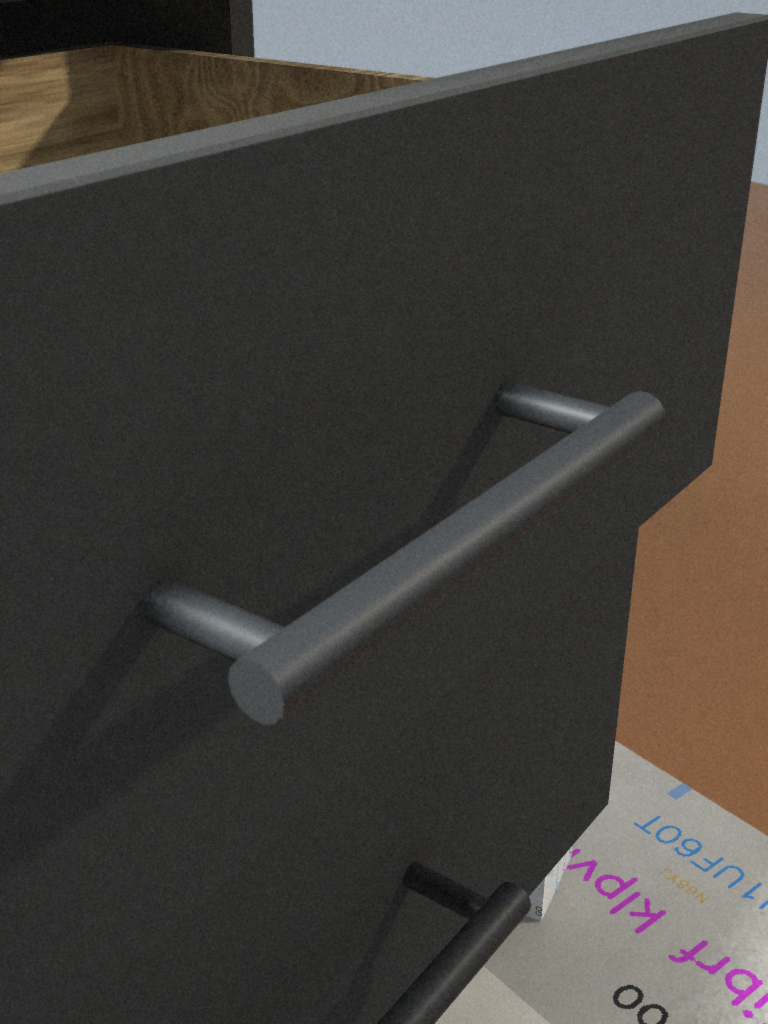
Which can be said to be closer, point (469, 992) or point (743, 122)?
point (743, 122)

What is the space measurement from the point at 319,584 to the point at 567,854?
0.513m

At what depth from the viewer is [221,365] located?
0.204m

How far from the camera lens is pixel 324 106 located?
22.0cm

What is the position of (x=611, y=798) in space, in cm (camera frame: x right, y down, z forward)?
(14.0, 17.6, 77.0)

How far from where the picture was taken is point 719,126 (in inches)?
13.59

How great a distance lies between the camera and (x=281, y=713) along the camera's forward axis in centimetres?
18.3

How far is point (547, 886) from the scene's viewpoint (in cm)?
67.6

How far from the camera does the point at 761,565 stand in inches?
91.02

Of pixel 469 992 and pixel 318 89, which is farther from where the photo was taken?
pixel 469 992

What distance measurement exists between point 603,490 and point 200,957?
0.162 m

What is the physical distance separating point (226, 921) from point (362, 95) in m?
0.189

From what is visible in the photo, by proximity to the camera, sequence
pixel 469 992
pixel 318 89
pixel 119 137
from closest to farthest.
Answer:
pixel 318 89 < pixel 119 137 < pixel 469 992

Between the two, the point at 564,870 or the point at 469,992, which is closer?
the point at 469,992

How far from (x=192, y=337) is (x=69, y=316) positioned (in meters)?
0.026

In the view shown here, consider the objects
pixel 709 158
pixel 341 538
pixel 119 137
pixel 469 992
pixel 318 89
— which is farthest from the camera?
pixel 469 992

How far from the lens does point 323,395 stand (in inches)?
9.03

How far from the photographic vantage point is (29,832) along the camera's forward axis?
19.8 centimetres

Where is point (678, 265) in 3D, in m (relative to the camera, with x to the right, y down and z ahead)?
(0.082, -0.069, 0.349)

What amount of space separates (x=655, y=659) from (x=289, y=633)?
191.8 cm

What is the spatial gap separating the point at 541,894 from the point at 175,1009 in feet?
1.360

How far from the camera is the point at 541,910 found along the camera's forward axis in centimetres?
67.6

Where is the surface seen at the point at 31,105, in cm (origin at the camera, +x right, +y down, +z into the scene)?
(-13.4, -15.5, 47.5)
